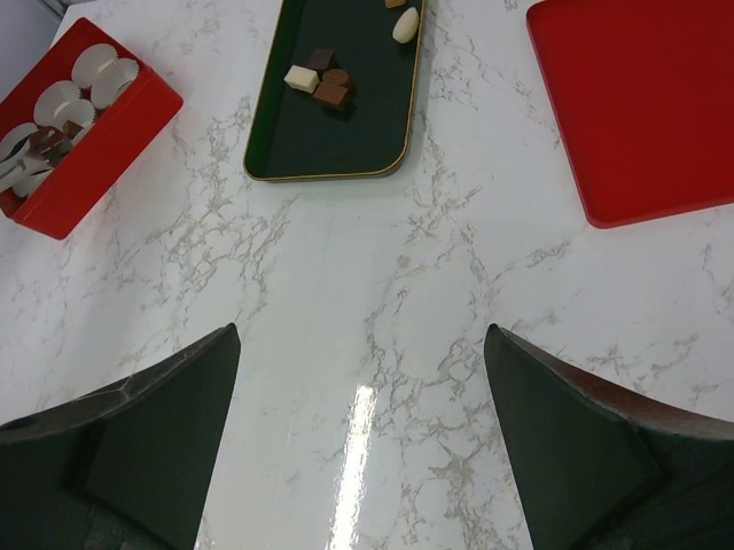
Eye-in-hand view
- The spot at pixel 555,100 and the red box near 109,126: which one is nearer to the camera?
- The spot at pixel 555,100.
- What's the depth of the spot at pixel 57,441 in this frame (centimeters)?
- Around 6.3 cm.
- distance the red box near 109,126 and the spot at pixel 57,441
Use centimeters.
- Around 57.0 cm.
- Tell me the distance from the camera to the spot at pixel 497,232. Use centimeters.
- Around 39.0 cm.
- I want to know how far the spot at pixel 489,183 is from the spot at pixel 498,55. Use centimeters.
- Around 14.6 cm.
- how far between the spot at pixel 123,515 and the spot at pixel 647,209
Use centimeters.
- Around 39.6 cm.
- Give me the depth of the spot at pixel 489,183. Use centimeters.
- Around 40.6 cm.
